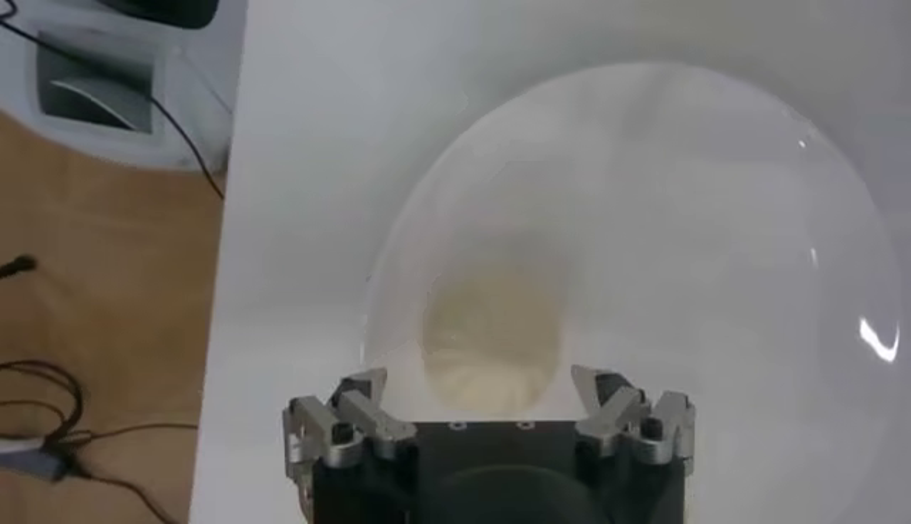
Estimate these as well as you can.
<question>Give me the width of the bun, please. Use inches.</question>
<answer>about 3.2 inches</answer>
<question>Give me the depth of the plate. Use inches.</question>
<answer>about 10.9 inches</answer>
